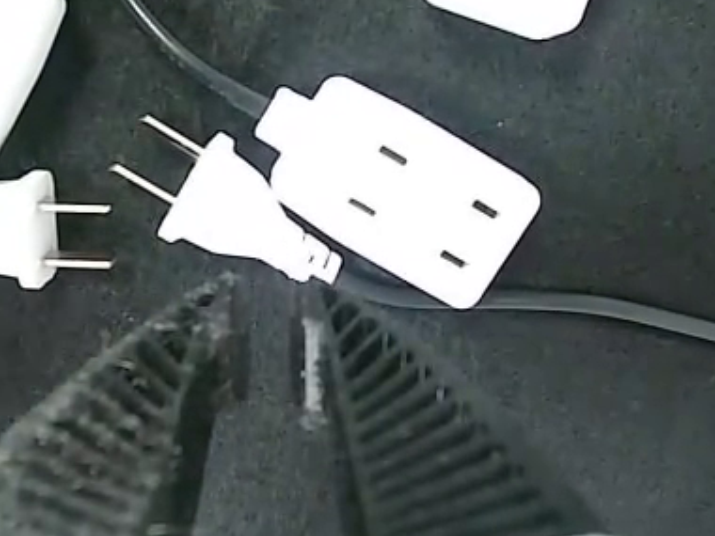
Is pixel (166, 367) more remote from the camera than pixel (557, 168)? (Y/N)
N

Quick one: depth of pixel (623, 243)? A rough figure will do.
about 19 cm

Would you say the three-socket block at (414, 194) sits under 10 cm away from the camera? (Y/N)
N

Determine whether pixel (448, 87) is located at a distance greater than 10 cm from the camera. (Y/N)
Y

What's the depth of pixel (490, 96) in this frame? A rough figure will do.
about 18 cm

What's the depth of pixel (420, 459) in this frame? A rough figure will do.
about 10 cm

camera to pixel (332, 367) distance pls
A rough figure will do.
about 12 cm

